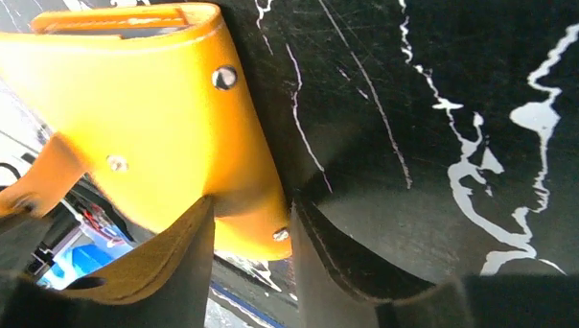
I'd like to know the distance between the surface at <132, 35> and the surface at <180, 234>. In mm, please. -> It's about 52 mm.
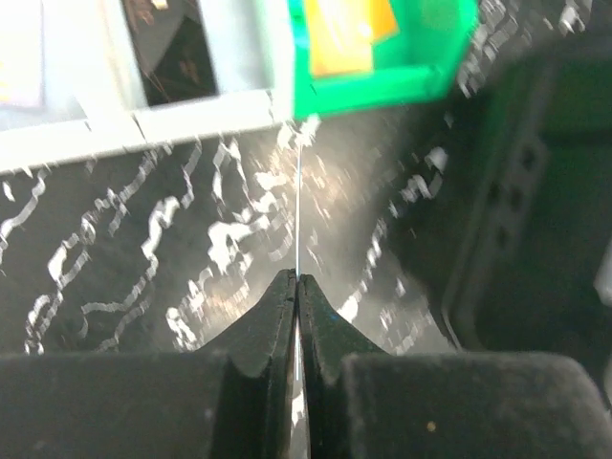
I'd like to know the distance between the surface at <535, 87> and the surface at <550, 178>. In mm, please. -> It's about 58 mm.
